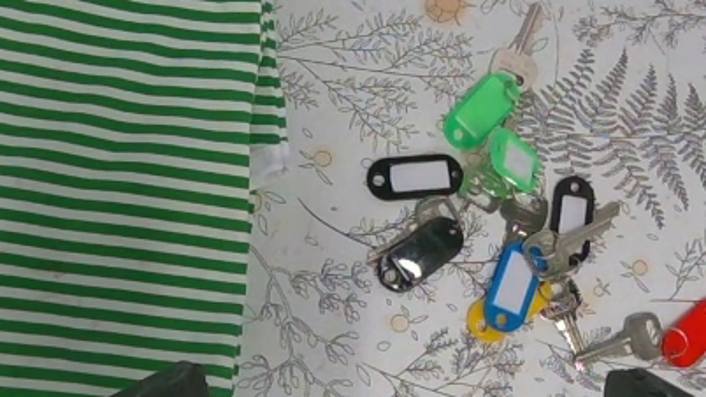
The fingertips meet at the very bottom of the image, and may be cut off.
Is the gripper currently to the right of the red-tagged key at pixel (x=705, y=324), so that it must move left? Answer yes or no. No.
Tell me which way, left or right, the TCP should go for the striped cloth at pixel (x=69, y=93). left
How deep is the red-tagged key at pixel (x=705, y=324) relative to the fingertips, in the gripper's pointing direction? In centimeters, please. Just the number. 14.1
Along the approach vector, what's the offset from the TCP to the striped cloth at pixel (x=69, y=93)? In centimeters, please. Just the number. 18.4
